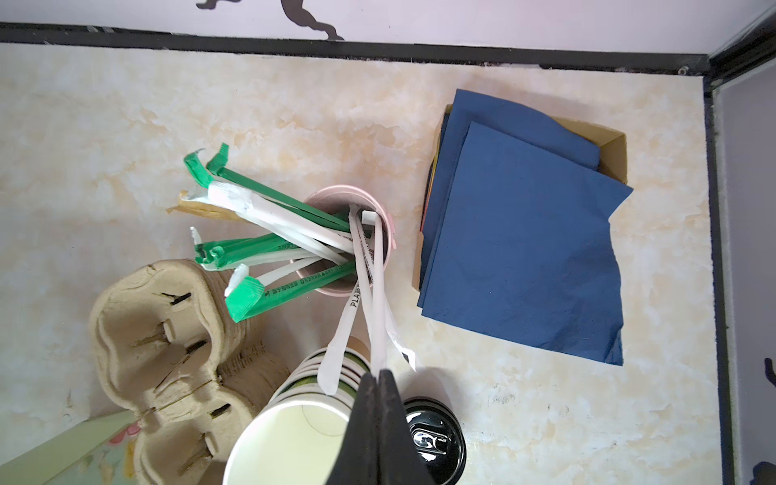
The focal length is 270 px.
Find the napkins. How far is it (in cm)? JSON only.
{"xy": [525, 252], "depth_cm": 29.4}
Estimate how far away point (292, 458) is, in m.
0.211
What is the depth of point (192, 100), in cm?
38.0
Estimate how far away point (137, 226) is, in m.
0.365
